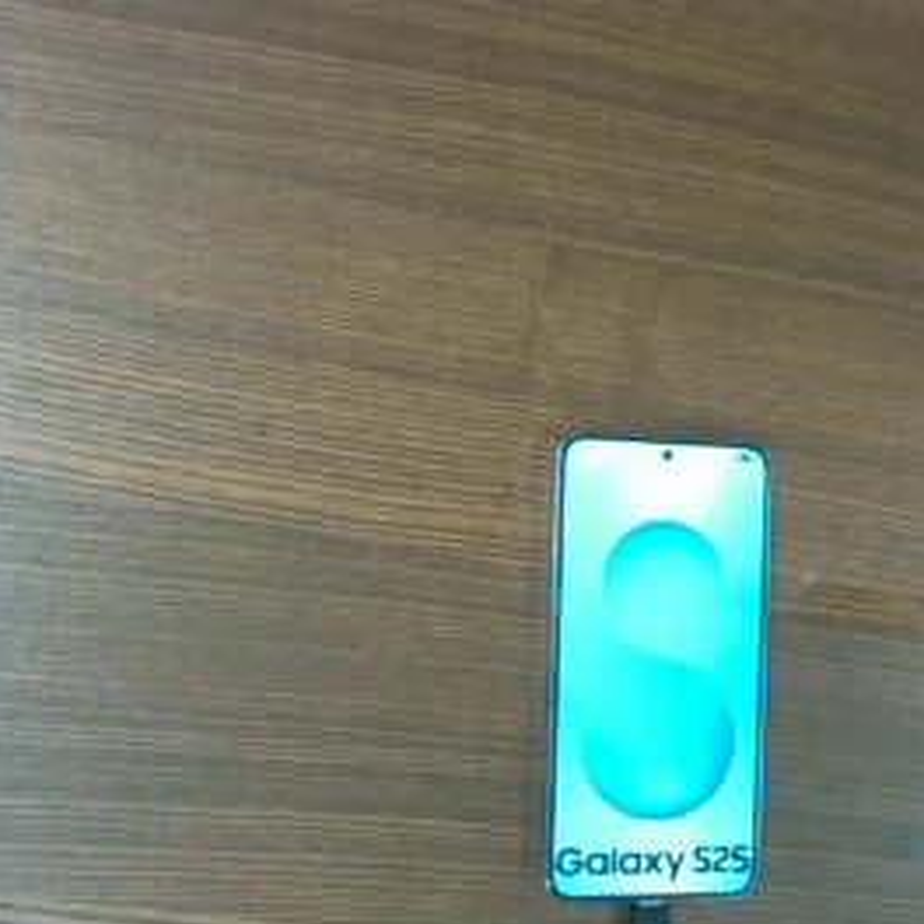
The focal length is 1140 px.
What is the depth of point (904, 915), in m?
0.389
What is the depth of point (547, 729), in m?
0.358
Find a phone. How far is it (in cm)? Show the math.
Location: (659, 502)
Edges: (652, 896), (664, 441)
Size in pixels = sqrt((664 - 652)^2 + (896 - 441)^2) = 455 px
True size: about 14.3 cm
Depth = focal length * true size / size in pixels = 1140 * 14.3 / 455 = 35.8 cm
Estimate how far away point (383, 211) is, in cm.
34.2
